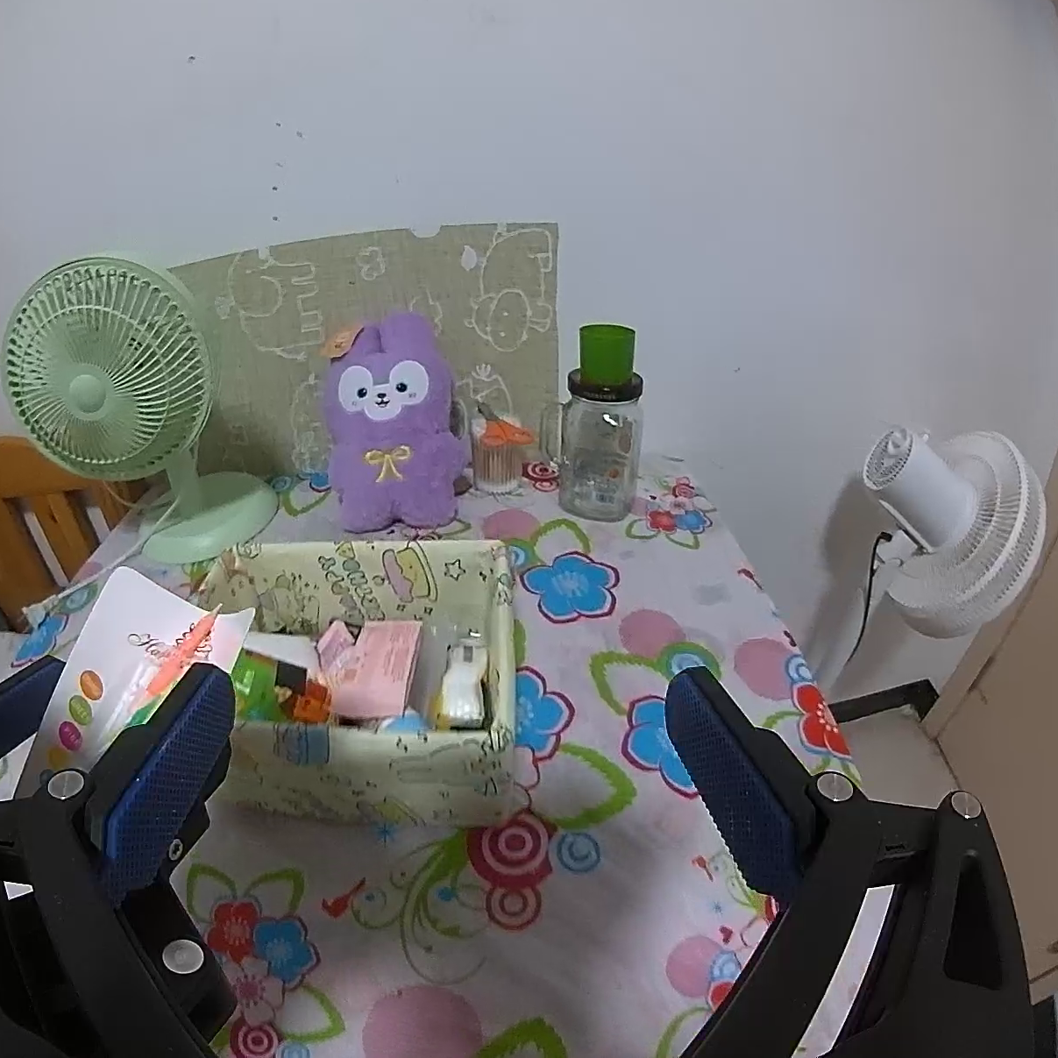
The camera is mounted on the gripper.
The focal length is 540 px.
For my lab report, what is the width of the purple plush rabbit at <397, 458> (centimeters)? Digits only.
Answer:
12.4
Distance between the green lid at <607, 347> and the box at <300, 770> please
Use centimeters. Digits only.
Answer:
41.2
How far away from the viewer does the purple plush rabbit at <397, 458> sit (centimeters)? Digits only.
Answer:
51.9
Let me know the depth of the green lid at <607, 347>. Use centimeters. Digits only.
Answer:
45.4
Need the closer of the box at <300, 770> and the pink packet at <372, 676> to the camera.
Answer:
box
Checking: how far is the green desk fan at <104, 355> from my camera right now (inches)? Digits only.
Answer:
14.3
